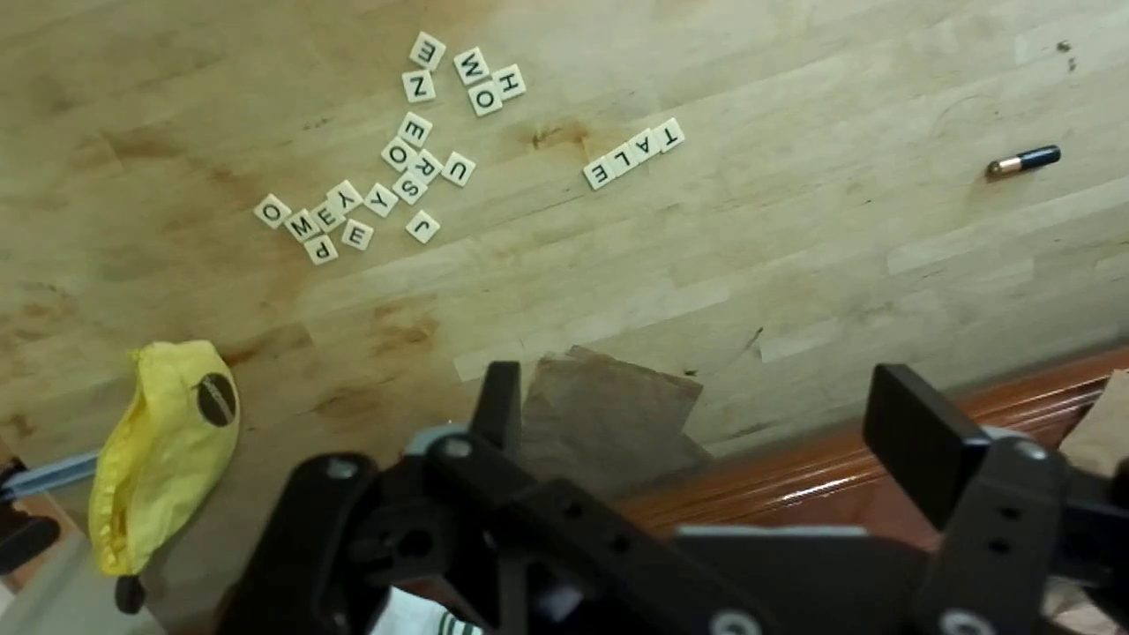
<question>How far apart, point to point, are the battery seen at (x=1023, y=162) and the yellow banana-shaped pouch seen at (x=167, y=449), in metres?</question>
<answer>0.680 metres.</answer>
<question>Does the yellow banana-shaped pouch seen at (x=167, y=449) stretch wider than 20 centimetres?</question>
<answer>No.</answer>
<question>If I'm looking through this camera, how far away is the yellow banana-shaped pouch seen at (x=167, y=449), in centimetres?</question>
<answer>47.6 centimetres.</answer>
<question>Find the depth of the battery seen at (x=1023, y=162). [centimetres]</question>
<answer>49.8 centimetres.</answer>
